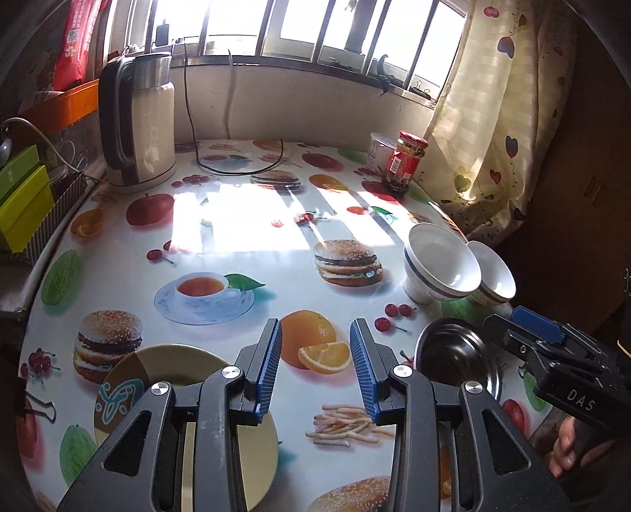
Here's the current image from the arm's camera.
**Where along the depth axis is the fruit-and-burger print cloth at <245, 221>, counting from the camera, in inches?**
12.8 inches

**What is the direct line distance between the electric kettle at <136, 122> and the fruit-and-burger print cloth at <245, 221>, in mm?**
243 millimeters

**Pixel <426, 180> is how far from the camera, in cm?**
61.1 centimeters

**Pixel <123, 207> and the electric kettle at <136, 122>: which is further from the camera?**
pixel <123, 207>

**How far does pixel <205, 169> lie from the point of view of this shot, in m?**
0.402 meters

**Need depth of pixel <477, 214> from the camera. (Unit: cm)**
59.4 centimeters

